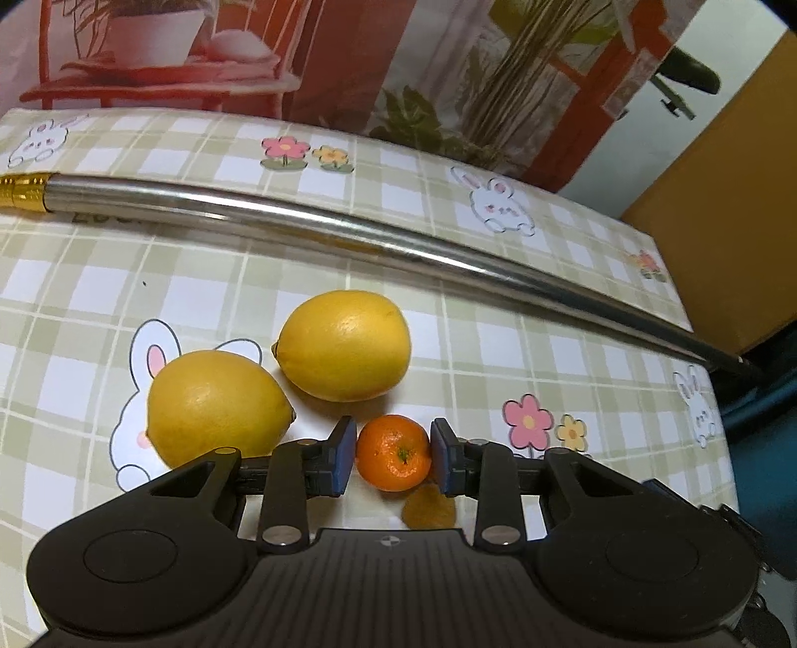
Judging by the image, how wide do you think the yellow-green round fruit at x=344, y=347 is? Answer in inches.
about 2.4 in
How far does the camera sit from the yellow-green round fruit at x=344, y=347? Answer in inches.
about 5.7 in
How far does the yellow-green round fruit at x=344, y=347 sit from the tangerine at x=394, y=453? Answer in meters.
about 0.045 m
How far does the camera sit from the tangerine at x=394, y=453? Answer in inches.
about 5.3 in
